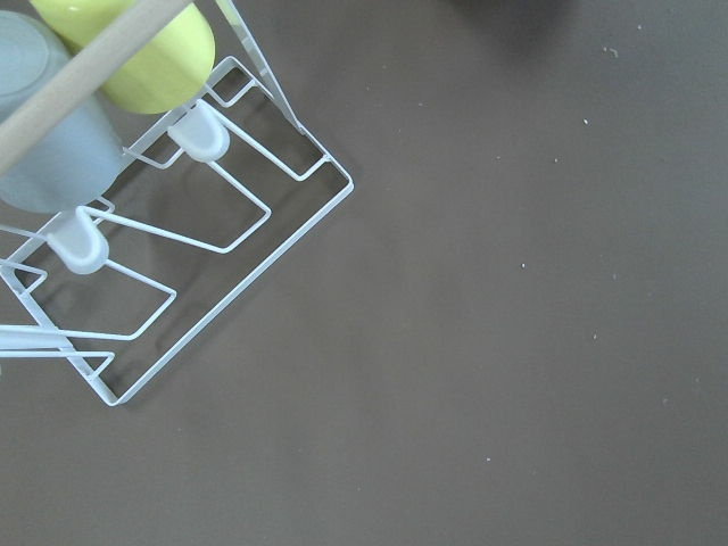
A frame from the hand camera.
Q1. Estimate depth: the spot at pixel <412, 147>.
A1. ~14.6 in

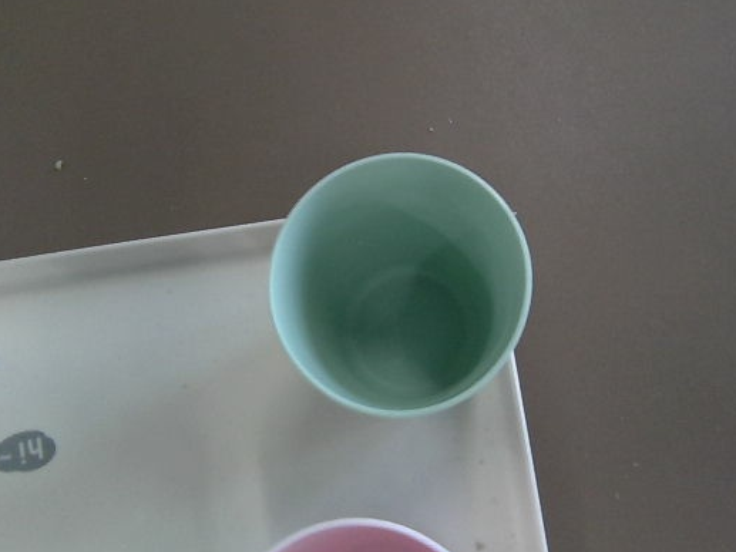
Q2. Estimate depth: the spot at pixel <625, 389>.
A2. ~10.0 in

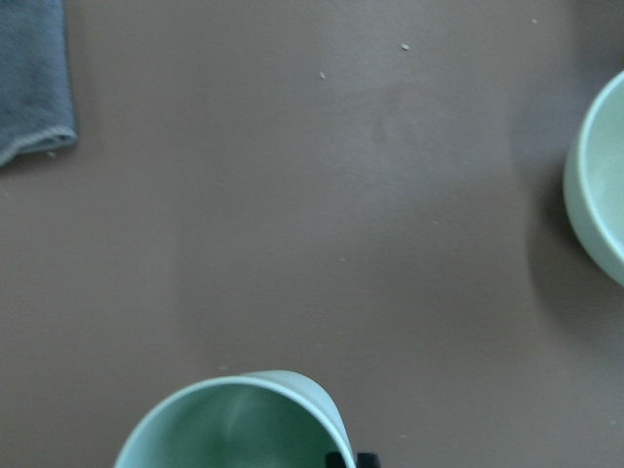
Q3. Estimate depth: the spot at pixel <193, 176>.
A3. ~11.2 in

